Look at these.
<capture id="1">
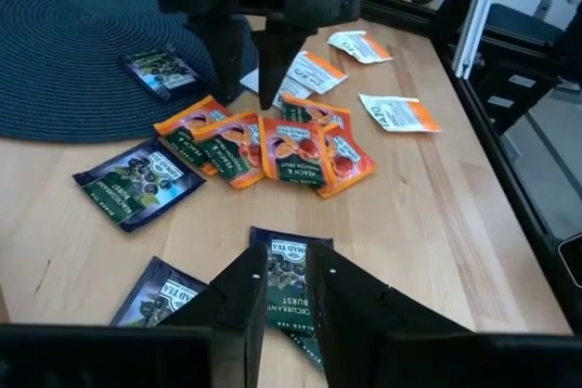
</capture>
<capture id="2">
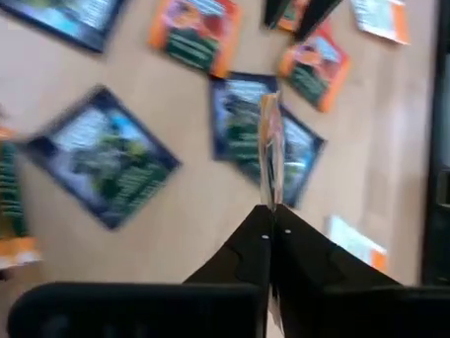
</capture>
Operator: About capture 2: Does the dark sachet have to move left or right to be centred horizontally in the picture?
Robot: right
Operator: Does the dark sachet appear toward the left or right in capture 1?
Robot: left
